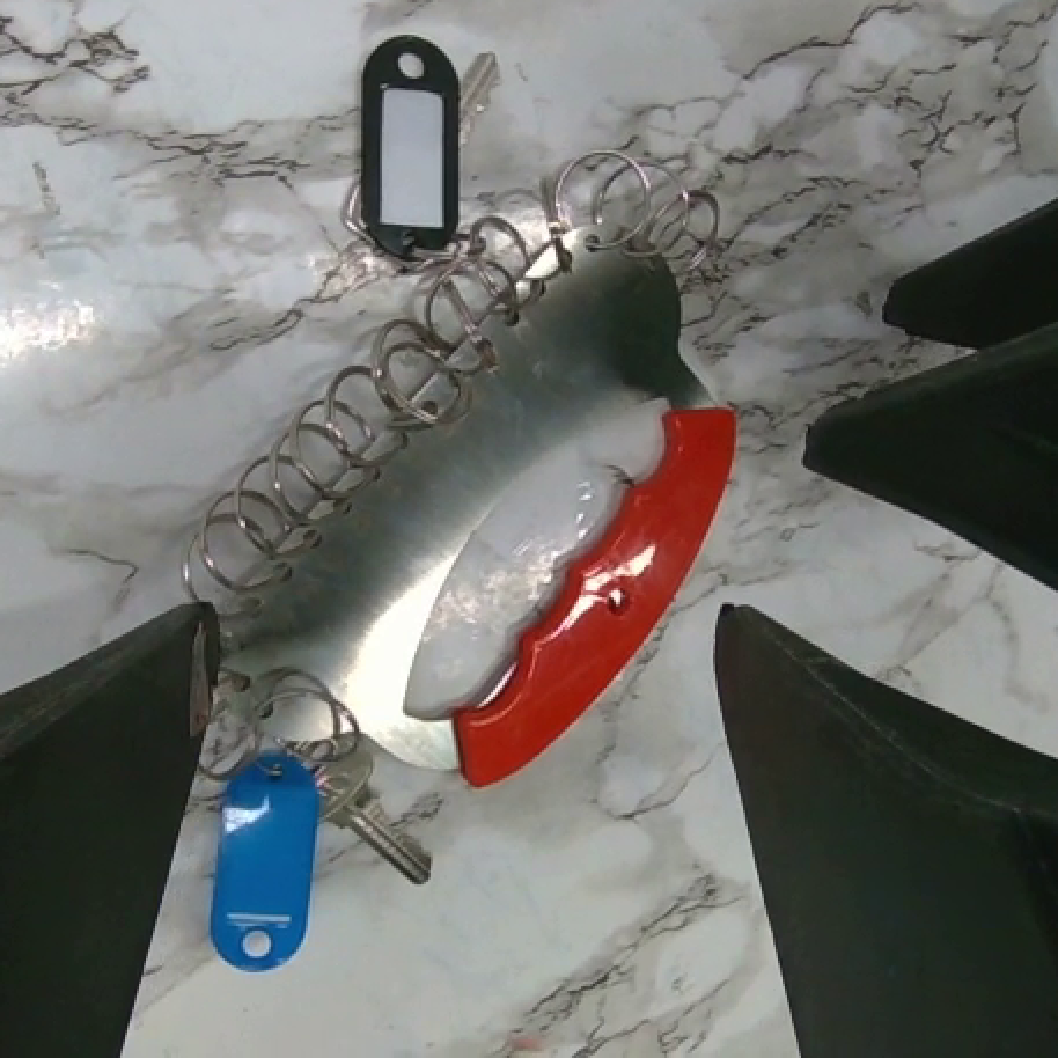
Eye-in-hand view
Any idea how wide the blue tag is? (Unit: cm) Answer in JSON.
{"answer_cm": 2.1}
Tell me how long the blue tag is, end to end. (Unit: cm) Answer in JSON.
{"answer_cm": 4.9}
